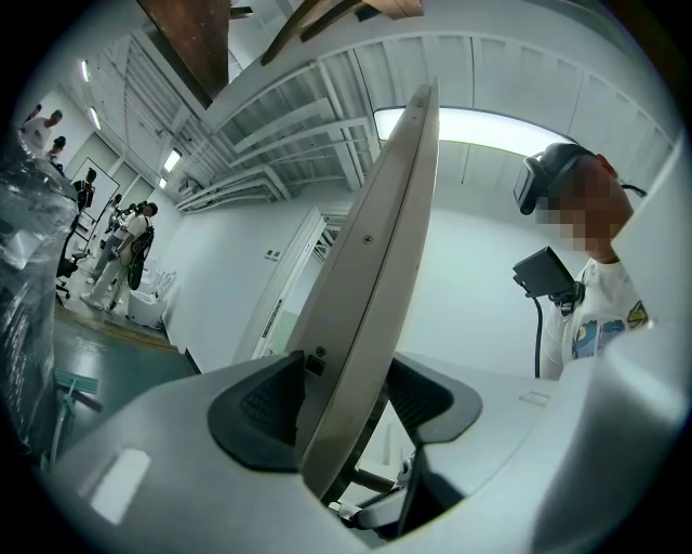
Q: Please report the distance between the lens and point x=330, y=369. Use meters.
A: approximately 0.089 meters
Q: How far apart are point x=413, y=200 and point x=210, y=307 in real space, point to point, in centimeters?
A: approximately 240.6 centimeters
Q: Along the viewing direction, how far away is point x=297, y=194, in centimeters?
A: approximately 194.9 centimeters
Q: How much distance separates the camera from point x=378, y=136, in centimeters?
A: approximately 102.6 centimeters
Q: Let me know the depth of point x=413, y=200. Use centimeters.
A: approximately 10.6 centimeters
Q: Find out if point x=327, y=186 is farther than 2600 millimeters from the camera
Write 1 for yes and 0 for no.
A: 0
